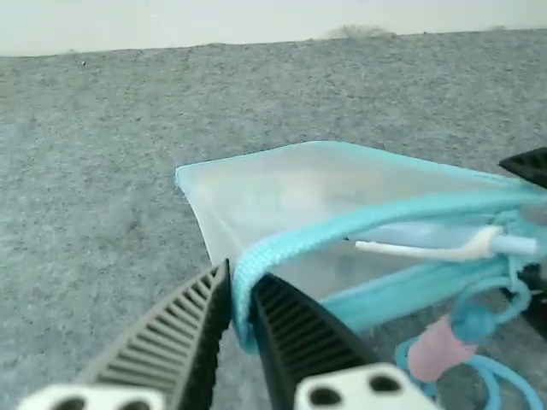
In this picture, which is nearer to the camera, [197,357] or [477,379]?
[197,357]

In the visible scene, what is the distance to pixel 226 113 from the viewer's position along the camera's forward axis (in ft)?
1.084

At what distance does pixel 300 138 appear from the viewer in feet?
1.001

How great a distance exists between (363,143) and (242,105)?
0.111 meters

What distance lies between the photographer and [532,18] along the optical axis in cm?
36.4

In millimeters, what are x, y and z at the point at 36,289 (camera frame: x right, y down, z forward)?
(-145, 52, 238)

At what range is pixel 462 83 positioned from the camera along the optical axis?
0.330m

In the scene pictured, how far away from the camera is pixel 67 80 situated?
375mm

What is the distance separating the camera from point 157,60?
0.386m

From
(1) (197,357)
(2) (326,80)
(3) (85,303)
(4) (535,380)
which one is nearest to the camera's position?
(1) (197,357)

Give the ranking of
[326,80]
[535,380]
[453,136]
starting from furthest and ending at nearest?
[326,80] → [453,136] → [535,380]

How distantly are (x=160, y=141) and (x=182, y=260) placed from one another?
4.63 inches

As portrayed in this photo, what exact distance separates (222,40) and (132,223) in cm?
22.3

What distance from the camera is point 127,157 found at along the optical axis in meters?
0.306

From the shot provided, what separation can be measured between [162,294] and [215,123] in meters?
0.154

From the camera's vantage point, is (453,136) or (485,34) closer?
(453,136)

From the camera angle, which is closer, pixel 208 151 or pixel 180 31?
pixel 208 151

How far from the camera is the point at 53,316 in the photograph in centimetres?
22.6

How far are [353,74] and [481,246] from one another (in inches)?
10.21

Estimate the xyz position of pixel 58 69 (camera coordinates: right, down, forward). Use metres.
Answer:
(-0.213, -0.135, 0.386)

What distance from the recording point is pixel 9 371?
0.683ft

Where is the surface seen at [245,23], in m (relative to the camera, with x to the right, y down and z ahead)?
(-0.025, -0.177, 0.376)
